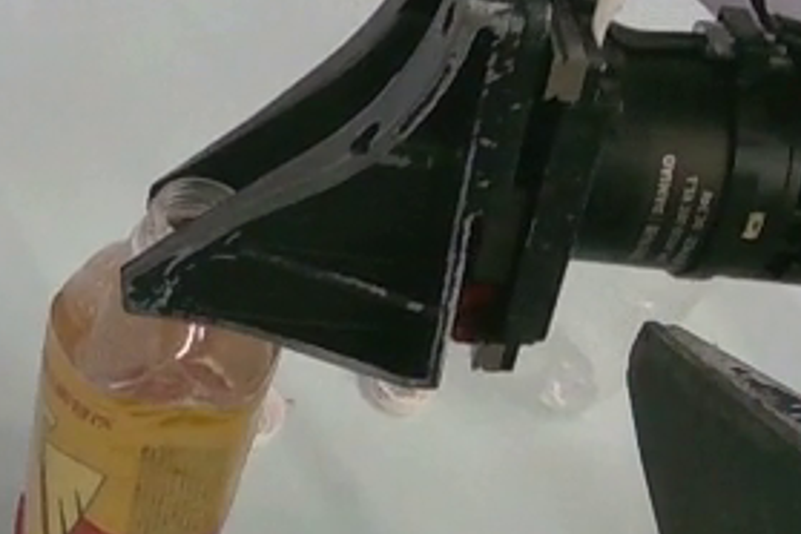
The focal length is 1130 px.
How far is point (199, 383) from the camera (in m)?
0.300
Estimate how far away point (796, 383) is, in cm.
61.5
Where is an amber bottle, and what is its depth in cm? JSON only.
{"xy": [139, 489], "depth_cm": 31.9}
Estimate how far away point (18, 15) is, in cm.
61.3
